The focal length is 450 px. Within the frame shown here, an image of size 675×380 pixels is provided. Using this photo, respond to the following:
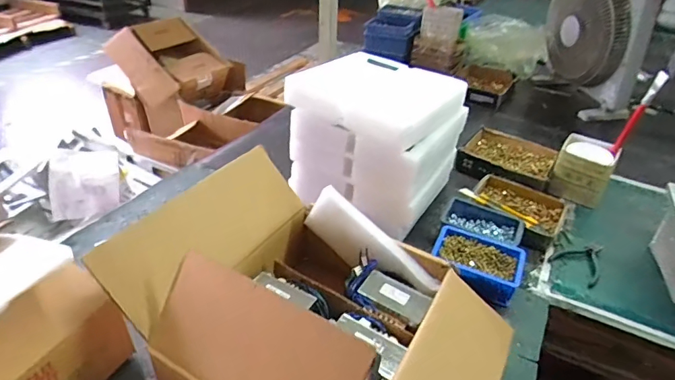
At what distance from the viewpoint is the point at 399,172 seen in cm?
75.0

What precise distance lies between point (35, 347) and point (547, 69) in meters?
1.456

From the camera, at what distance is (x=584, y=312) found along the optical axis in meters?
0.772

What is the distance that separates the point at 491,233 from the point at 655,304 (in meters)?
0.300

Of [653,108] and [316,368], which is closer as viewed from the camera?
[316,368]

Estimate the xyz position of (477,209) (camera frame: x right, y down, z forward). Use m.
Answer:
(0.276, 0.038, 0.885)

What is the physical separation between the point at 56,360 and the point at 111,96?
1.815 metres

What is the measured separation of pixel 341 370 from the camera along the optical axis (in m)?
0.428

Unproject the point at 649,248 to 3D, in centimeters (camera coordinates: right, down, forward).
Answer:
(60.4, 11.4, 87.4)

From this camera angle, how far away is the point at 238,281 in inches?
18.68

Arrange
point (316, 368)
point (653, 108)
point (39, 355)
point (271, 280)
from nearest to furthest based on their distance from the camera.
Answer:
1. point (316, 368)
2. point (39, 355)
3. point (271, 280)
4. point (653, 108)

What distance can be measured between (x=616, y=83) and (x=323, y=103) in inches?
32.15

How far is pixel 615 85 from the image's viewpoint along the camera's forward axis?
113.9 centimetres

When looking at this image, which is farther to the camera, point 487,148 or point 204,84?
point 204,84

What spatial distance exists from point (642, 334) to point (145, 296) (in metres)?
0.782

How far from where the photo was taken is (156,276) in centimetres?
54.7

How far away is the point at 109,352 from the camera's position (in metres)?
0.587

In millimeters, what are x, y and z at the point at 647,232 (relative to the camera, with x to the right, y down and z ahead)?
(611, 84, 888)

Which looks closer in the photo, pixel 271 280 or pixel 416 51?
pixel 271 280

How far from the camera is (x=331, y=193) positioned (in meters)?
0.675

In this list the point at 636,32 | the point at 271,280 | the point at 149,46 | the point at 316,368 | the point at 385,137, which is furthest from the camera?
the point at 149,46

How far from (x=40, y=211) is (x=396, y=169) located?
52.36 inches

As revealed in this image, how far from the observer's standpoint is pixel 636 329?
758 mm
